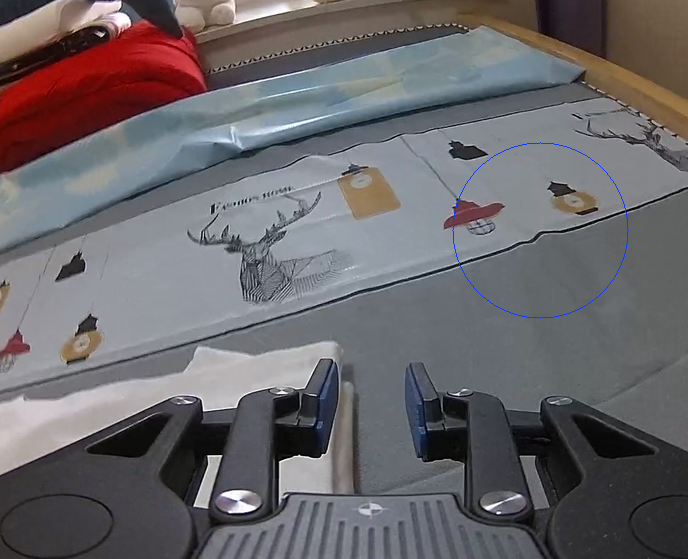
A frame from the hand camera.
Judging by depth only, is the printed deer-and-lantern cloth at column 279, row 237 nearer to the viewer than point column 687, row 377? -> No.
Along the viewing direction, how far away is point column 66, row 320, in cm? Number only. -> 49.7
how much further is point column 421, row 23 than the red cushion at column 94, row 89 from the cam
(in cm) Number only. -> 52.9
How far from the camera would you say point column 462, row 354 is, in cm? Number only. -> 36.3
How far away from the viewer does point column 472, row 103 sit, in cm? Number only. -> 76.4
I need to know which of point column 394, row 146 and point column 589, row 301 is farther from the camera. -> point column 394, row 146
